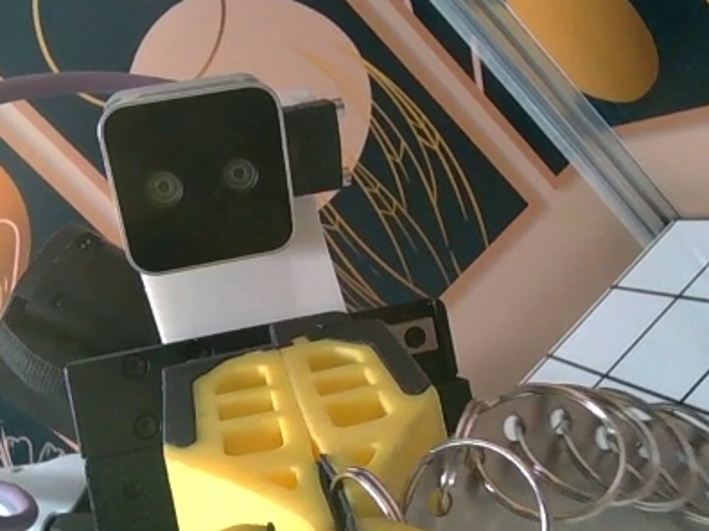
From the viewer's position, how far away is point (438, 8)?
77.0 centimetres

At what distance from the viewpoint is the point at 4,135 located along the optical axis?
673 millimetres

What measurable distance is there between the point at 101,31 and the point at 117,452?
0.622 metres

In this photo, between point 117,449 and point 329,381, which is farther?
point 117,449

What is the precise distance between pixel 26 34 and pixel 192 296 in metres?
0.609

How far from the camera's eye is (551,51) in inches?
29.88

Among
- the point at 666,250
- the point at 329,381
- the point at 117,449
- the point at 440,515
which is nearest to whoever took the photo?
the point at 440,515

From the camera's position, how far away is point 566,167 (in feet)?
2.676

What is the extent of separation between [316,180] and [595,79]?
0.634 meters

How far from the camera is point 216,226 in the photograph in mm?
176

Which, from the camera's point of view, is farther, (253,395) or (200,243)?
(200,243)

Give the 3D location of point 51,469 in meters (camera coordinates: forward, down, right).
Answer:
(0.305, 0.092, -0.137)

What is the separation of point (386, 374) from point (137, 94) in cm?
8.8

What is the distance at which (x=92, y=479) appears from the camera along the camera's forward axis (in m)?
0.166

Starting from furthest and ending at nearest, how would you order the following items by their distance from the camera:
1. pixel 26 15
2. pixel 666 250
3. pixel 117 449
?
pixel 666 250 > pixel 26 15 > pixel 117 449

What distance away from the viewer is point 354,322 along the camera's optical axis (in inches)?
6.78

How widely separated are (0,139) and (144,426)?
23.81 inches

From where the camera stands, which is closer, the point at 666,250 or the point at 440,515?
the point at 440,515

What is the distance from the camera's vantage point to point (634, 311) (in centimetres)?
70.1

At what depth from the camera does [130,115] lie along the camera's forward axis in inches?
6.38

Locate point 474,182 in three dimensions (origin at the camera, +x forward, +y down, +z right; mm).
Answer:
(793, -90, 130)

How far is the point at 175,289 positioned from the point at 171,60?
1.920 feet

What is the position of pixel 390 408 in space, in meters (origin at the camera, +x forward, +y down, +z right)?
(0.130, 0.026, 0.006)
